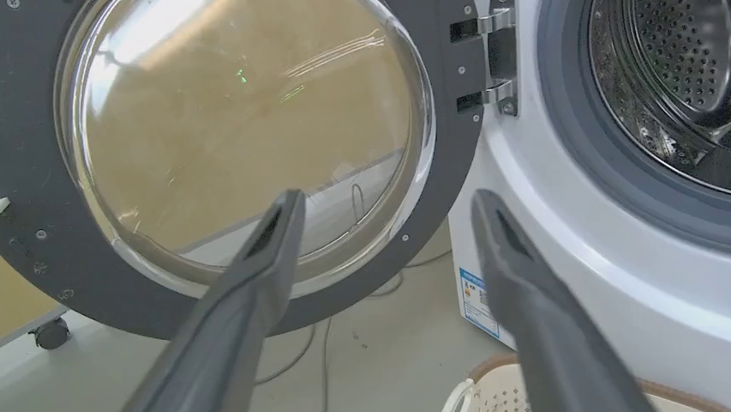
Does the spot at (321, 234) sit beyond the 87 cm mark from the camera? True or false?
False.
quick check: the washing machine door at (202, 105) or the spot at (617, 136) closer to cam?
washing machine door at (202, 105)
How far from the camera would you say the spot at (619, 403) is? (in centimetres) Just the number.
5.9
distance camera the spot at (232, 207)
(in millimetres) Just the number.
348
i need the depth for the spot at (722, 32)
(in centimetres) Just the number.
55.5
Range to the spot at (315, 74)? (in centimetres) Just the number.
33.5
